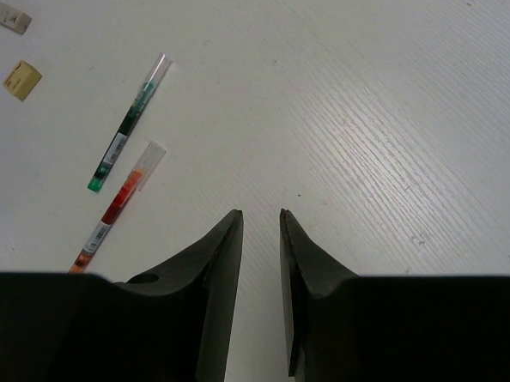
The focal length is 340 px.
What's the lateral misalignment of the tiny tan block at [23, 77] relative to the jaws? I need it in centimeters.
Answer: Left: 25.1 cm
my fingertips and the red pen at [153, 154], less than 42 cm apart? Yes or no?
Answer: Yes
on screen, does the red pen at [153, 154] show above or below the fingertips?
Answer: Above
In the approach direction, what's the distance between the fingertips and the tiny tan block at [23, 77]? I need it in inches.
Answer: 8.3 in
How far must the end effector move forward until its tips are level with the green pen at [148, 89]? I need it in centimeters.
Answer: 17.8 cm
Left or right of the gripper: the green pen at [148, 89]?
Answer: Left
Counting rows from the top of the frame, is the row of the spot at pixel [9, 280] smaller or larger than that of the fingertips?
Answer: Larger
